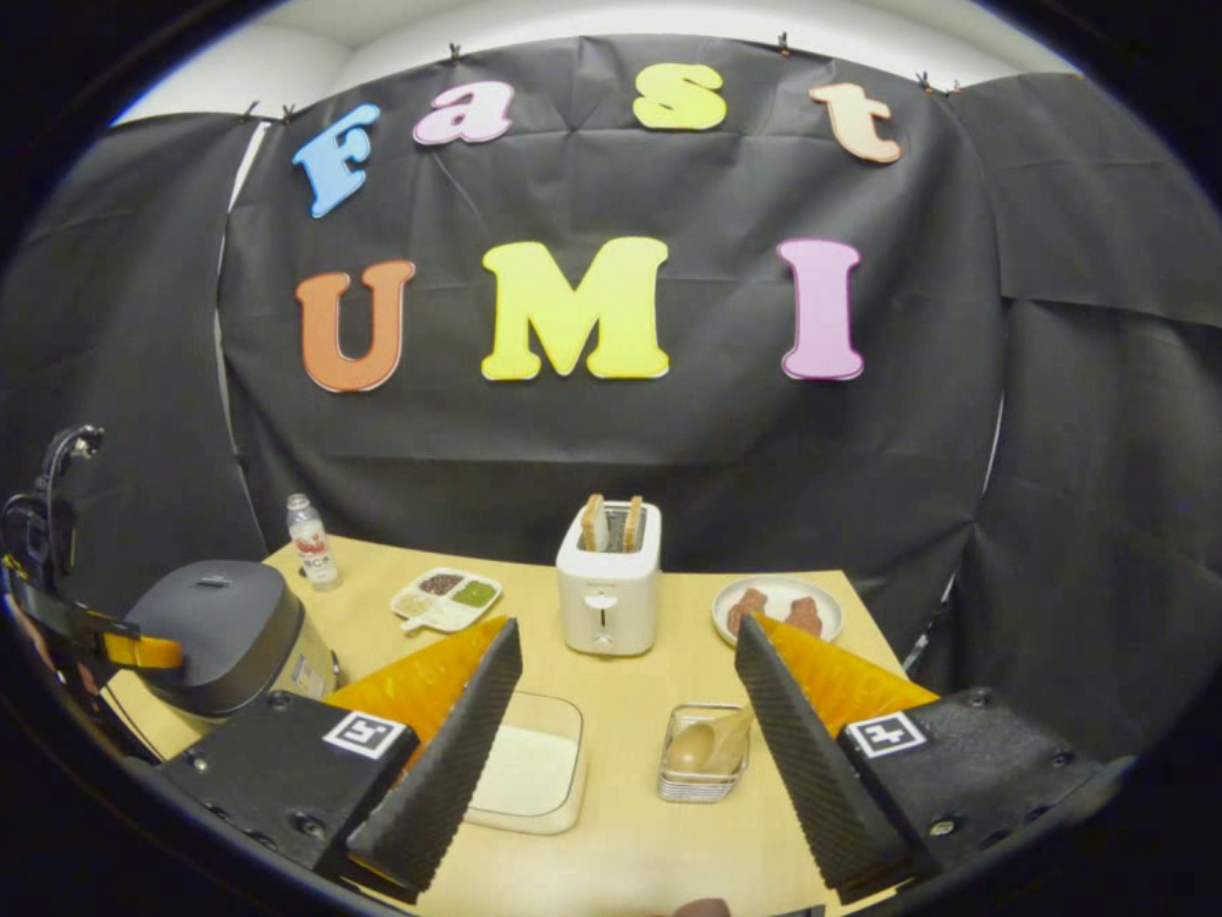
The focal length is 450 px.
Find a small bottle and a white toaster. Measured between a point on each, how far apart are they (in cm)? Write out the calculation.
Small bottle: at (311, 540), depth ≈ 61.3 cm
White toaster: at (608, 589), depth ≈ 52.8 cm
Difference in the image plane ≈ 52.0 cm
Depth difference = 61.3 − 52.8 = 8.5 cm
Distance = √(difference in the image plane² + depth difference²) = √(52.0² + 8.5²) = 52.7 cm
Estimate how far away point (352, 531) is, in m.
0.956
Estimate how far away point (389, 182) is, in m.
0.715
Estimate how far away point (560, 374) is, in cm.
88.4
